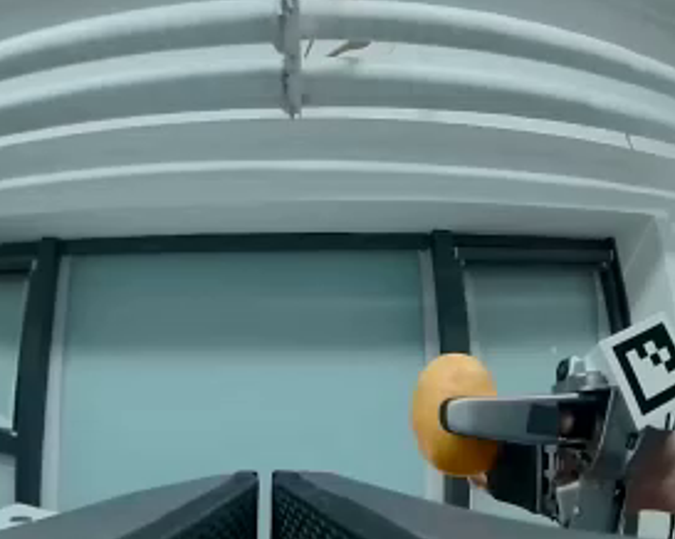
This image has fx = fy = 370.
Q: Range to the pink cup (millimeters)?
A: no pink cup in this image
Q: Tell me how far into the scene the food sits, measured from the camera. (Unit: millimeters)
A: 283 millimeters
